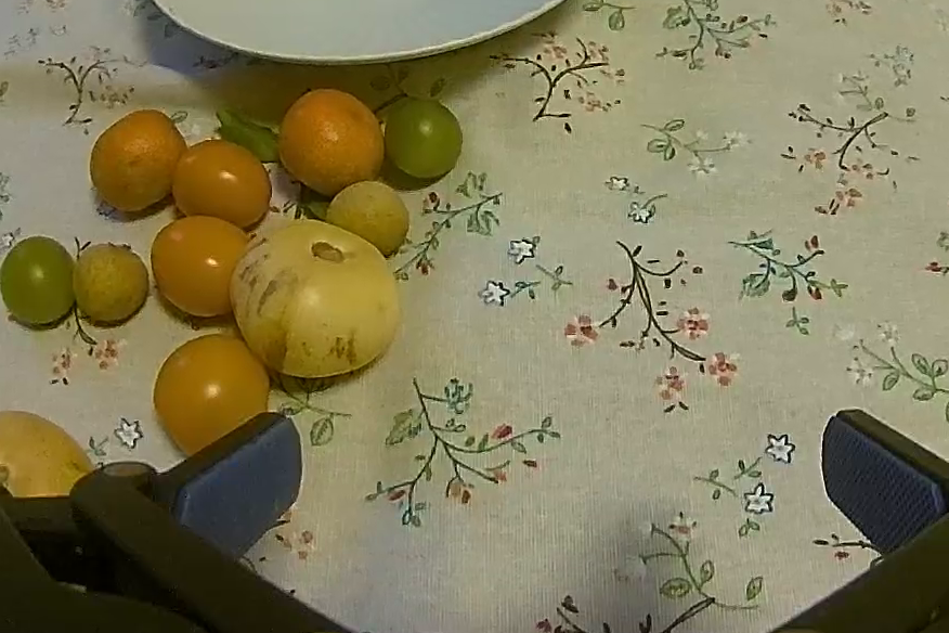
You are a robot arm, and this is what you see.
From where the picture was taken, the green fruit at (35, 281) is about 22.5 centimeters away.
From the viewpoint of this photo, the orange fruit at (329, 139) is 26.2 centimeters away.
The width of the orange fruit at (329, 139) is 3.7 centimeters.
